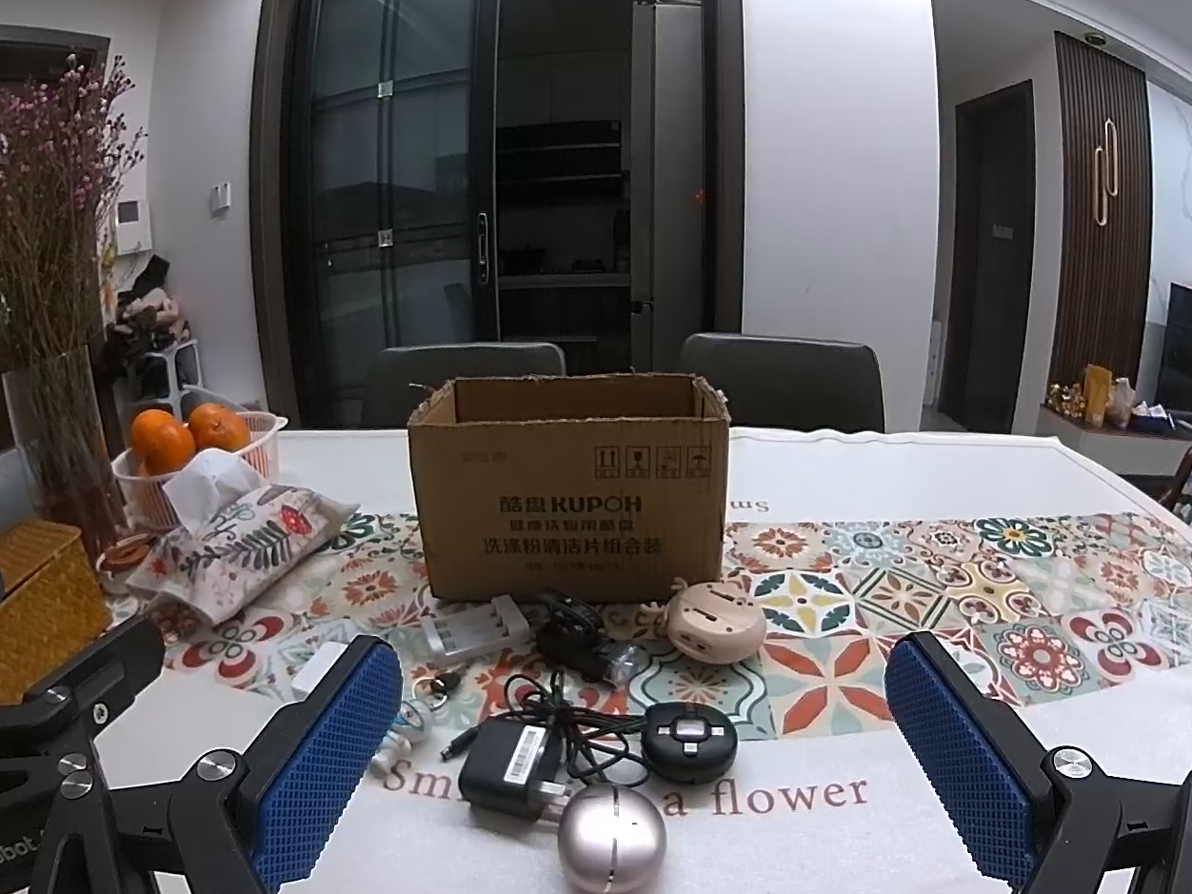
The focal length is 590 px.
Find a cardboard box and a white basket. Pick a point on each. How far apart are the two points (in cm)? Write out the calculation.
Cardboard box: pixel (582, 486), depth ≈ 40.5 cm
White basket: pixel (148, 504), depth ≈ 51.0 cm
Difference in the image plane ≈ 54.0 cm
Depth difference = 51.0 − 40.5 = 10.5 cm
Total distance = √(difference in the image plane² + depth difference²) = √(54.0² + 10.5²) = 55.0 cm
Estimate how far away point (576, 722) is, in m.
0.303
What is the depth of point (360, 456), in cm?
75.5
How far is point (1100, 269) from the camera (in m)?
2.083
